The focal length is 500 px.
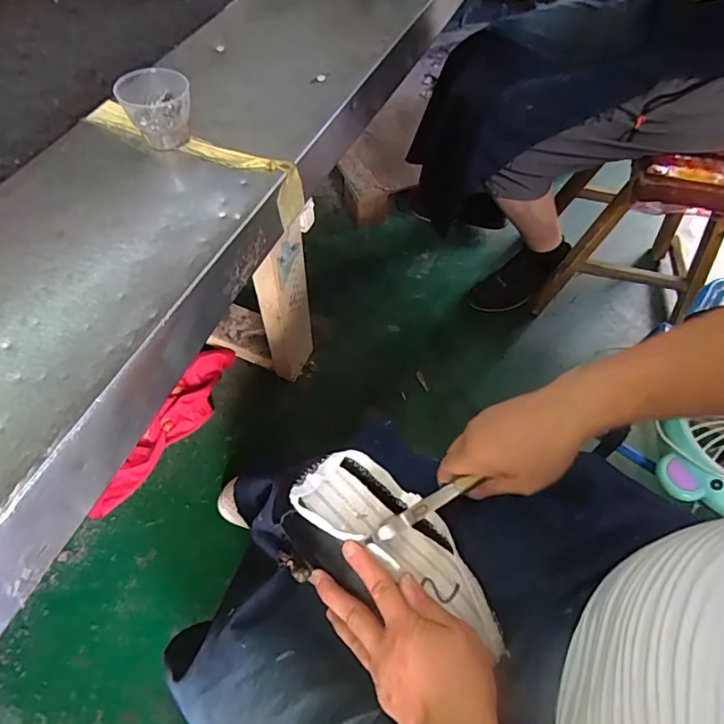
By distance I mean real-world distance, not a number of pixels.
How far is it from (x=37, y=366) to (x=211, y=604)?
2.331 ft

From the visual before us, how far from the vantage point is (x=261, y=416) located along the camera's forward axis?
3.640 ft

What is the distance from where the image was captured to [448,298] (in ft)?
4.168

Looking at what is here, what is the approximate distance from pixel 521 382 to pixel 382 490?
80.1cm

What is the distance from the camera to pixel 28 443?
32.9cm

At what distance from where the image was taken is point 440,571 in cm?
43.2

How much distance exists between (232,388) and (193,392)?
0.093m

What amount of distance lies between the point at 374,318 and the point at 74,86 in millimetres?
750

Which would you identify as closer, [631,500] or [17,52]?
[631,500]

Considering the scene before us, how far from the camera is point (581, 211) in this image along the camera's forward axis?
1.289 metres

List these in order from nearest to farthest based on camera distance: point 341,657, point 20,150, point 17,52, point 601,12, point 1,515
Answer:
point 1,515
point 341,657
point 20,150
point 17,52
point 601,12

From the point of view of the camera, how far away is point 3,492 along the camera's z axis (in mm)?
312

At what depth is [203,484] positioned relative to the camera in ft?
3.341

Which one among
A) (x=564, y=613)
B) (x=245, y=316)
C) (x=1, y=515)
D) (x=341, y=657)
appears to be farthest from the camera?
(x=245, y=316)

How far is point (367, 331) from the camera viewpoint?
47.24 inches

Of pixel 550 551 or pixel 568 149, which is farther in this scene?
pixel 568 149

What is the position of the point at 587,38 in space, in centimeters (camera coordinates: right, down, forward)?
(40.5, -58.2, 89.9)

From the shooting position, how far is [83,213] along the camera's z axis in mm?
432

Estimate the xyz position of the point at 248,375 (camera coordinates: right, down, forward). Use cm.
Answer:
(-26.0, 3.2, 114.2)

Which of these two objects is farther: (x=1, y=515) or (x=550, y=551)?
(x=550, y=551)

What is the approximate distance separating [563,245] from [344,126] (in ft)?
2.692

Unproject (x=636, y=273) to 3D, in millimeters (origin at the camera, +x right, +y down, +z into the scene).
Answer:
(617, -200, 1125)

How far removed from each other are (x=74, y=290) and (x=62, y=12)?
55.3 centimetres
